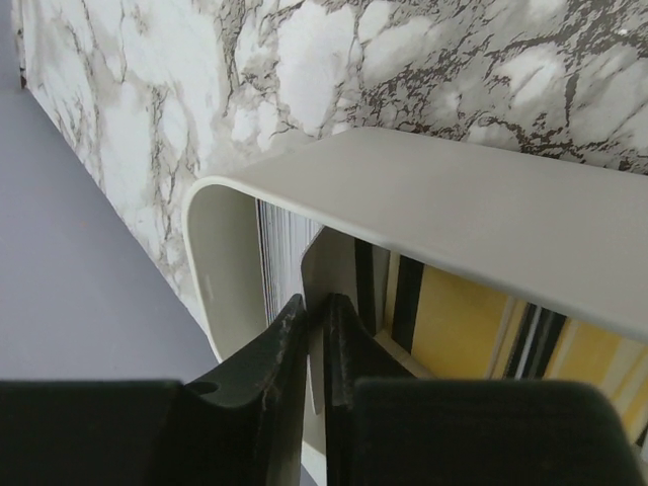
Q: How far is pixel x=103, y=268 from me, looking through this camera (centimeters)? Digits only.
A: 41.9
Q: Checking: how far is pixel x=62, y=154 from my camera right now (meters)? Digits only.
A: 0.453
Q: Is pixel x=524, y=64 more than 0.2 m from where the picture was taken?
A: No.
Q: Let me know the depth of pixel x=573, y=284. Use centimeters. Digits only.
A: 8.2
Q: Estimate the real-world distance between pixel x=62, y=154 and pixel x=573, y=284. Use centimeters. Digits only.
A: 49.5
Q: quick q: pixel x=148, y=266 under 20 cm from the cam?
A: No.
